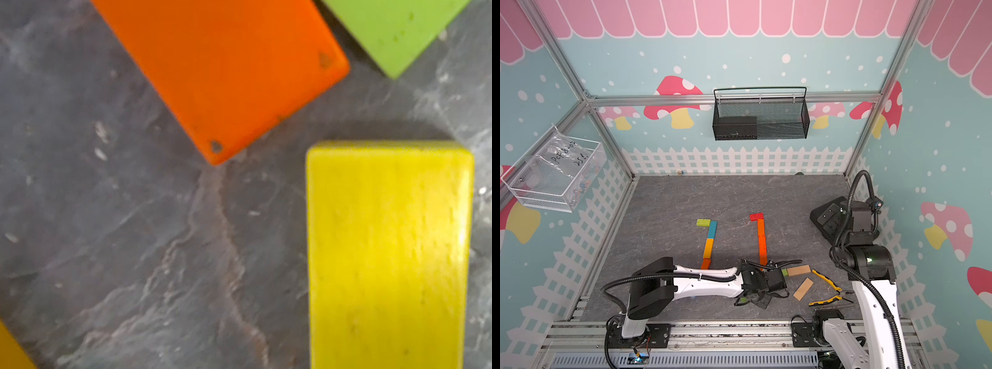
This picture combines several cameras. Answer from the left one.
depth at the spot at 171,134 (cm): 9.1
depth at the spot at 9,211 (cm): 10.3
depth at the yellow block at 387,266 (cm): 7.2
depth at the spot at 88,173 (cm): 9.7
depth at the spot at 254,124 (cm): 7.1
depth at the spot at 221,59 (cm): 7.0
